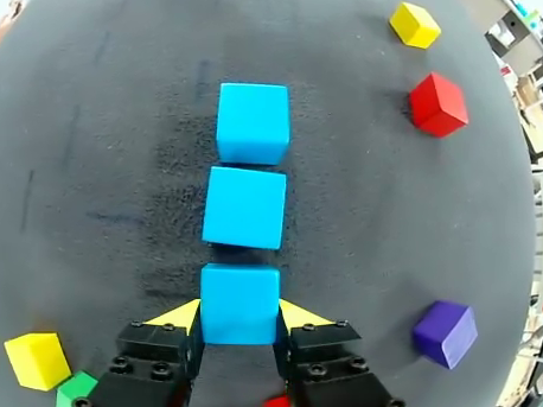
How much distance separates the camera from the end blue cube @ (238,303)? 8.8 cm
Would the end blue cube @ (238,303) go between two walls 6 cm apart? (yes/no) yes
